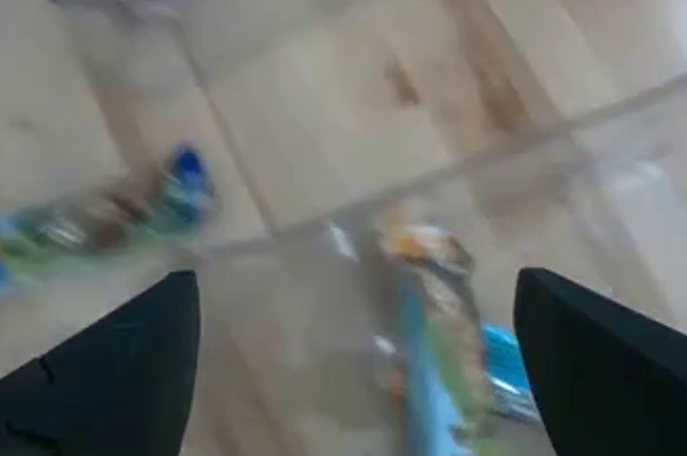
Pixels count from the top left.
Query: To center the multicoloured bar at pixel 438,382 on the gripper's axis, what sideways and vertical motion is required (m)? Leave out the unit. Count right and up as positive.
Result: (0.036, -0.097)
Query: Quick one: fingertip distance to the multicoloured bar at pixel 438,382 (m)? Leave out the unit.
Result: 0.151
